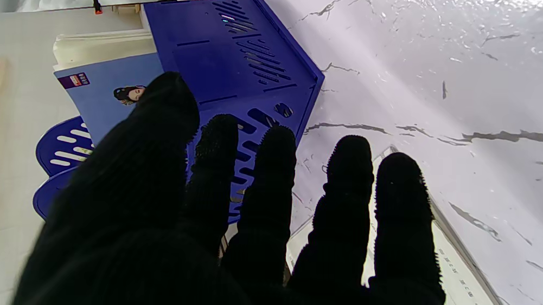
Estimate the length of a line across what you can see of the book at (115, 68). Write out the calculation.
True span ≈ 9.7 cm
Endpoints: (68, 95), (154, 46)
Span in the image = √((154 − 68)² + (95 − 46)²) = 99 px
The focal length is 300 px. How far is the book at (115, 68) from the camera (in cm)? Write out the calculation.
Depth = focal length × true span ÷ span in the image = 300 × 9.7 ÷ 99 = 29.4 cm
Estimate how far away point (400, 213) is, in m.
0.11
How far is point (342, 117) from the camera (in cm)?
24.2
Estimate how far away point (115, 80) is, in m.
0.29
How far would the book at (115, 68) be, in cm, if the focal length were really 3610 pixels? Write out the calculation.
Depth = focal length × true span ÷ span in the image = 3610 × 9.7 ÷ 99 = 353.7 cm
